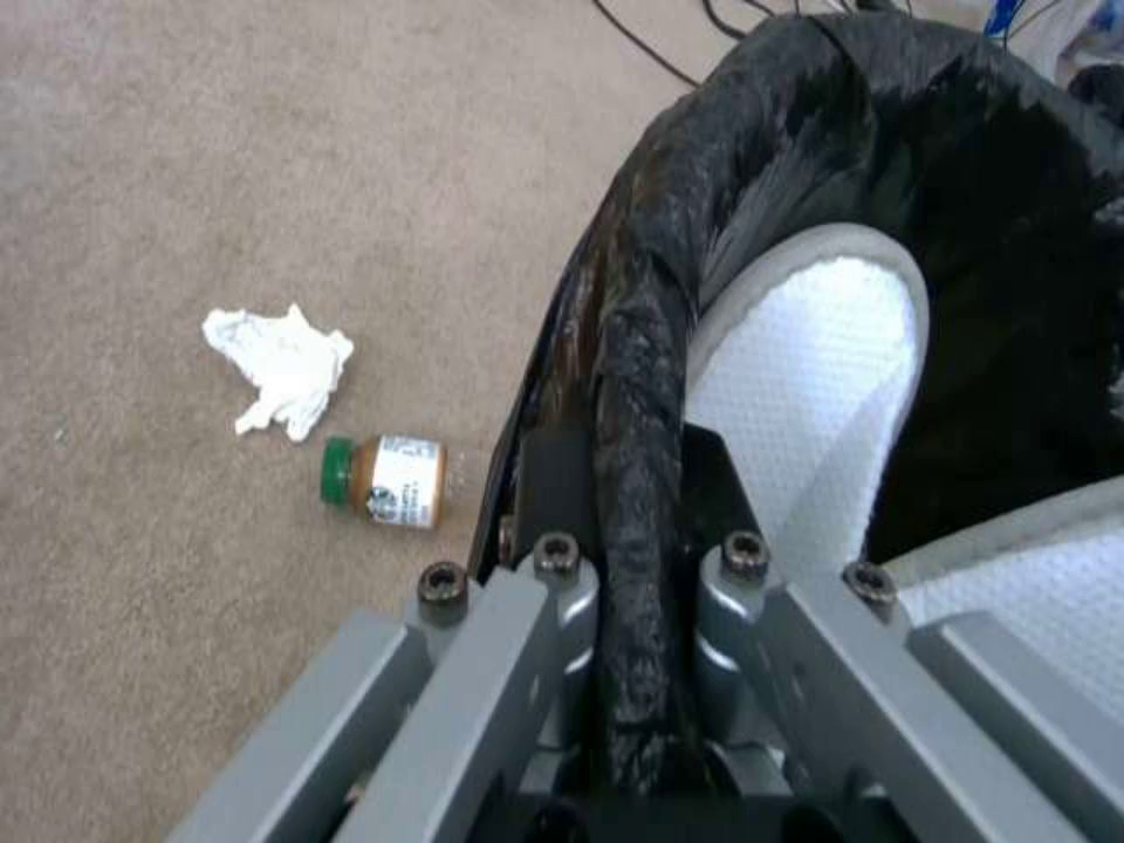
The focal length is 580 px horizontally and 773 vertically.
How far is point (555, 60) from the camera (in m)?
0.900
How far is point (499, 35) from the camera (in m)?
0.890
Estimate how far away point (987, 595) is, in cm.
16.9
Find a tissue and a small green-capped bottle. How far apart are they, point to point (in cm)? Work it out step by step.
Tissue: pixel (281, 368), depth ≈ 47.7 cm
Small green-capped bottle: pixel (388, 480), depth ≈ 43.2 cm
Offset across the image ≈ 12.2 cm
Depth offset = 47.7 − 43.2 = 4.5 cm
Total distance = √(offset across the image² + depth offset²) = √(12.2² + 4.5²) = 13.0 cm
